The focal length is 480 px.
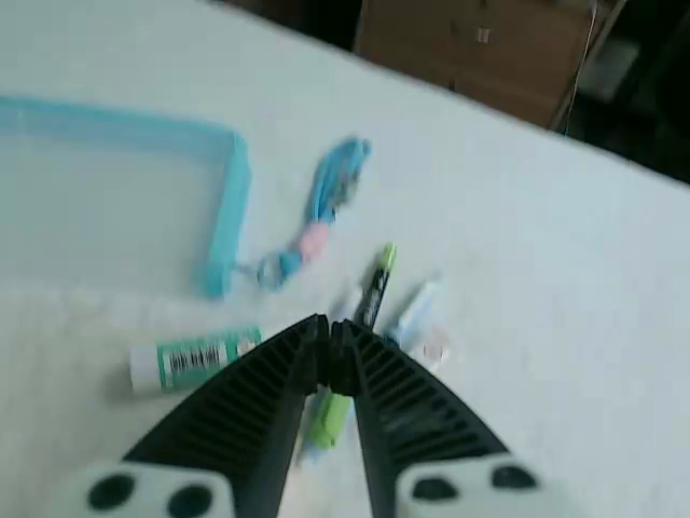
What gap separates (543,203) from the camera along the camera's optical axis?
385 millimetres

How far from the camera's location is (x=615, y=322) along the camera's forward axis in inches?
12.33

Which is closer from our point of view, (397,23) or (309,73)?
(309,73)

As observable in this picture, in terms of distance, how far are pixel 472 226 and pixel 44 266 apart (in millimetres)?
269

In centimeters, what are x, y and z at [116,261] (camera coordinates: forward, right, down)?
(27.2, -13.3, 0.1)

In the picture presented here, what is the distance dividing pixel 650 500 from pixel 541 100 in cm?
121.0

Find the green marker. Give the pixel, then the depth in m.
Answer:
(373, 286), 0.286 m

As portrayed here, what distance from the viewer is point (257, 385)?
10.6cm

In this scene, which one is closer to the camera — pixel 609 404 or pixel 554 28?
pixel 609 404

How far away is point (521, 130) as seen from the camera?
454 mm

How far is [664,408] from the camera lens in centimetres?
27.5

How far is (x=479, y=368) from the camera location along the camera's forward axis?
27.1 centimetres

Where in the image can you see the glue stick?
[193, 358]

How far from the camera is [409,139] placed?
412mm

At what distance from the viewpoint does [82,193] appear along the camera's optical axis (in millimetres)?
298

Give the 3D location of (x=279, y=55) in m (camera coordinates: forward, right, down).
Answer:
(0.462, -0.072, -0.193)

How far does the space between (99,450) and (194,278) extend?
3.89 inches

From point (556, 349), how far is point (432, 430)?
0.226 metres

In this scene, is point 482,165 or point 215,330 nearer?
point 215,330

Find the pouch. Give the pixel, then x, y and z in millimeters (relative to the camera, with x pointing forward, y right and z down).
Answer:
(226, 212), at (307, -81, -30)
